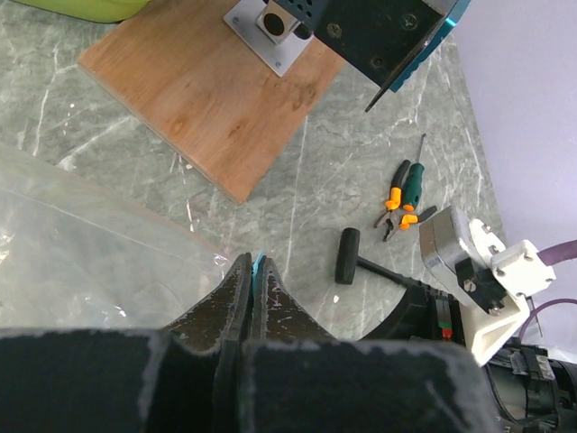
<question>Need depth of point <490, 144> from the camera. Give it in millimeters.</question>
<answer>758 mm</answer>
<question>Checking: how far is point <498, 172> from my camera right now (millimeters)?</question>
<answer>753 mm</answer>
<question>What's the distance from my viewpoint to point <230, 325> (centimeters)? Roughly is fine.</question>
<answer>8 cm</answer>
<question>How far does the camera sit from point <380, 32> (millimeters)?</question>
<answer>158 mm</answer>
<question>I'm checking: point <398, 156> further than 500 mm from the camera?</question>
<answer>Yes</answer>
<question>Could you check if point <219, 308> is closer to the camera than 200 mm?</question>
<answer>Yes</answer>
